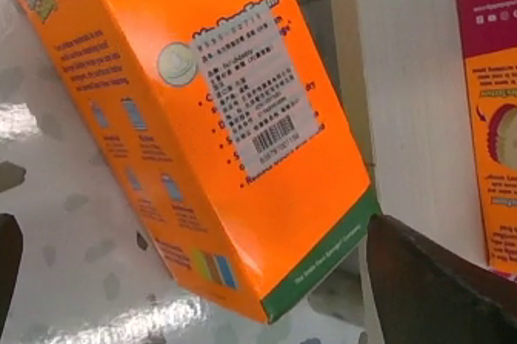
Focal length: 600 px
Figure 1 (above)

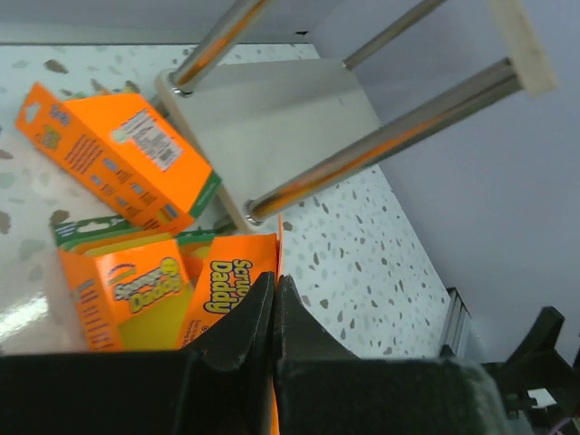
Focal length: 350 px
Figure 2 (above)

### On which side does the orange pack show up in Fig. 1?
left

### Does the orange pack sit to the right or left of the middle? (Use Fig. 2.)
left

